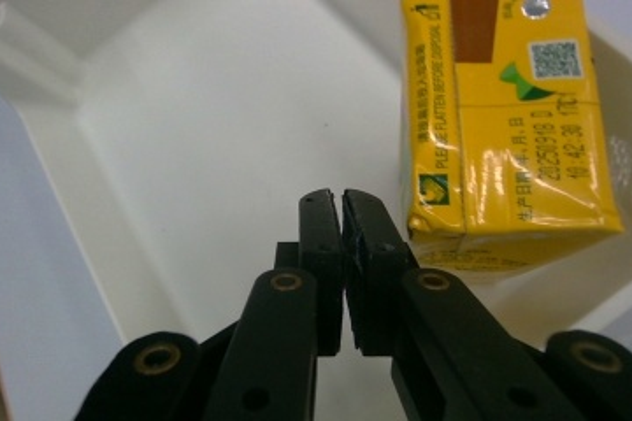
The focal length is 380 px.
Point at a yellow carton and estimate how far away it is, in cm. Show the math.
Pixel: (506, 132)
Edges: (408, 137), (603, 131)
Size in pixels = √((603 - 408)² + (137 - 131)²) = 195 px
Physical size ≈ 4.6 cm
Distance from the camera = focal length × physical size / size in pixels = 380 × 4.6 / 195 = 9.0 cm
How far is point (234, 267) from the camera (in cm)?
19.8
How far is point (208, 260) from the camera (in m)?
0.20
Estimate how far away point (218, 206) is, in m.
0.21
